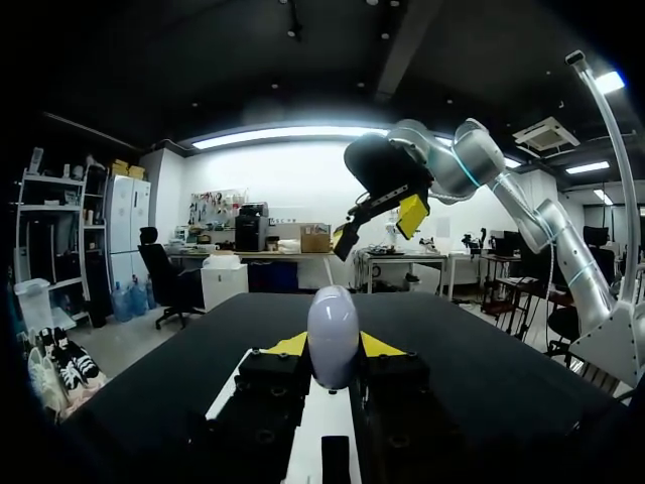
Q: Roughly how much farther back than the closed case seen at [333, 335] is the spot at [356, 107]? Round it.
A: 8 feet
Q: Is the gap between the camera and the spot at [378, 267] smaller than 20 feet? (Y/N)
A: Y
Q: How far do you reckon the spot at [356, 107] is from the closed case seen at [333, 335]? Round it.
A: 11 feet
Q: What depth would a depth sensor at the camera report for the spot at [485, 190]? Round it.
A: 10 feet
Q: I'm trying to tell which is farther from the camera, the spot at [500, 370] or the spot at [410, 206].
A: the spot at [500, 370]
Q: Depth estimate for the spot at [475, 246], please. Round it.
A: 9 feet
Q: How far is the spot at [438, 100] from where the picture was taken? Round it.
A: 8 feet
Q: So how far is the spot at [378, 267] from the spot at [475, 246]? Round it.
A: 5 feet
